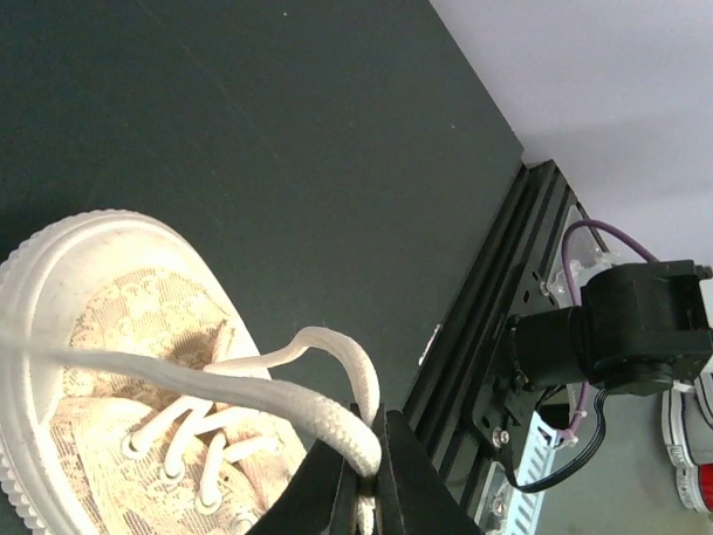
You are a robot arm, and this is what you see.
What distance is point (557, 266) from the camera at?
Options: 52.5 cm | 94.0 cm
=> 52.5 cm
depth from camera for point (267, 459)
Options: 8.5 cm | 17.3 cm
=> 17.3 cm
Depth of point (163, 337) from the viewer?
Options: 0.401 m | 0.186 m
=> 0.186 m
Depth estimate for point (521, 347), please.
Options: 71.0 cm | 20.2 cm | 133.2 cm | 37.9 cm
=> 37.9 cm
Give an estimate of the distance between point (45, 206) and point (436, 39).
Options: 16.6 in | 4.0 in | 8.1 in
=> 16.6 in
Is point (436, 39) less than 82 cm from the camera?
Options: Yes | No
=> Yes
